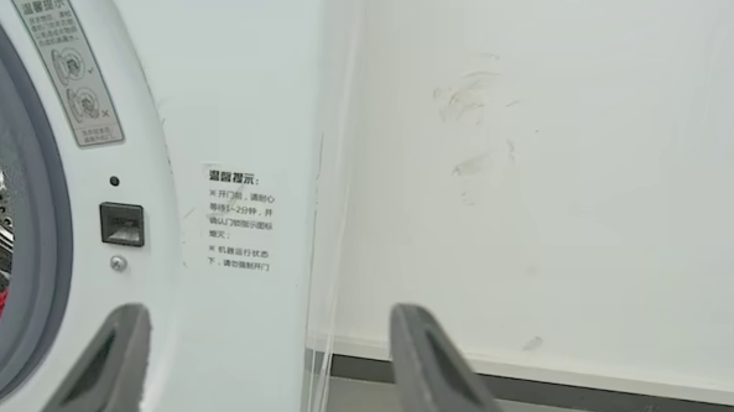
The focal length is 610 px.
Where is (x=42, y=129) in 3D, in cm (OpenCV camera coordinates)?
(-15.8, -3.9, 28.3)

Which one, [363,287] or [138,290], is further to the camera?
[363,287]

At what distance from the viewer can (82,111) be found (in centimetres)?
27.8

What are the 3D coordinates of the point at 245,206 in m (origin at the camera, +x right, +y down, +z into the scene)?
(-0.054, 0.000, 0.270)

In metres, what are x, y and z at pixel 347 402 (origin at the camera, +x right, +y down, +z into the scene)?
(-0.030, 0.308, 0.937)

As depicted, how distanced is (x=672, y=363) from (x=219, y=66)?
2.977 ft

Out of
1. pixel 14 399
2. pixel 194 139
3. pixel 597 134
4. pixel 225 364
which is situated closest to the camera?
pixel 194 139

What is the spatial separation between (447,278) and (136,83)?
2.369 ft

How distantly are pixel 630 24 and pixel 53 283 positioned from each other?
2.457ft

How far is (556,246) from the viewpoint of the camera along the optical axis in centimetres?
91.0

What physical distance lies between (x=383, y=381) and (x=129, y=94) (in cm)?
80.6

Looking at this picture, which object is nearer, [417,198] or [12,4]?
[12,4]

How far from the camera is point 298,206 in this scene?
0.884 feet

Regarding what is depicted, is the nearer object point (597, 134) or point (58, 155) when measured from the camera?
point (58, 155)

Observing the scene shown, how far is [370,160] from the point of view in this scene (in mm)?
897

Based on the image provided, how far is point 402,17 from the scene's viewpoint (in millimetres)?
840

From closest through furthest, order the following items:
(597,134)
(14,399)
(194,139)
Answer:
(194,139)
(14,399)
(597,134)

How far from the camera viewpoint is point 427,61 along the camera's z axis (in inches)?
33.61

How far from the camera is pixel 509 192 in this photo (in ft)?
2.938

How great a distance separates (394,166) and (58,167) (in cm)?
63.7

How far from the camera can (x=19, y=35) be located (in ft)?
0.878

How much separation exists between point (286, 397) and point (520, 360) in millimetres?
728

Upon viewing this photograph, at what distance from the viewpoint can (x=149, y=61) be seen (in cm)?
25.1
